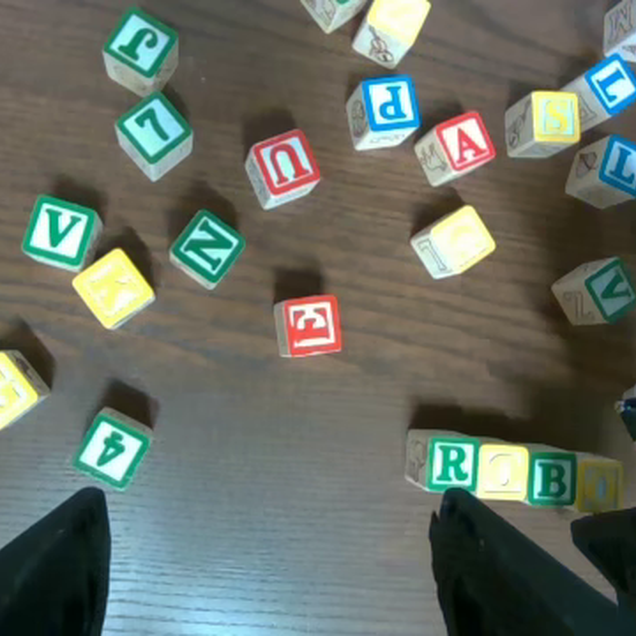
**Question:** Filling the blank in 'the red-lettered cube located at (308, 320) is to the ___ of the green block located at (205, 249)', which word makes it false, right or left?
**Answer:** Left.

**Question:** If the arm must grab whichever item is horizontally nearer the right edge of the image, which does it take, the green block located at (205, 249) or the red-lettered cube located at (308, 320)?
**Answer:** The red-lettered cube.

